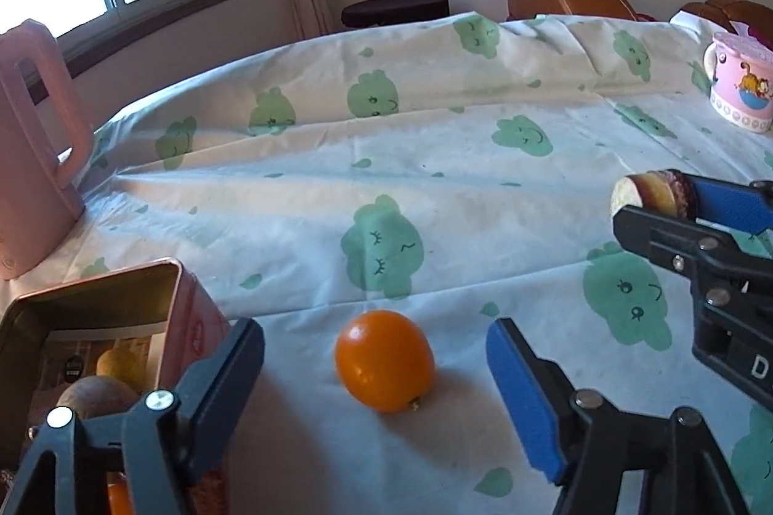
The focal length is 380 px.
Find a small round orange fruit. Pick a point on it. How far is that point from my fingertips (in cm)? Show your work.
Where the fingertips would meet: pixel (372, 324), depth ≈ 13.1 cm
Small round orange fruit: pixel (384, 359), depth ≈ 12.3 cm
Ahead = object depth - fingertip depth = 12.3 - 13.1 = -0.8 cm
Right of the fingertips ≈ 0.4 cm
Down from the fingertips ≈ 1.1 cm
Total distance = √(ahead² + right² + down²) = √((-0.8)² + 0.4² + 1.1²) = 1.4 cm
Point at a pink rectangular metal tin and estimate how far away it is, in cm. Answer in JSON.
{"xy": [76, 340], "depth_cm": 17.1}
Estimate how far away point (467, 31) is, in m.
0.32
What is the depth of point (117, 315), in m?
0.17
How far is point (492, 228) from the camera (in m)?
0.20
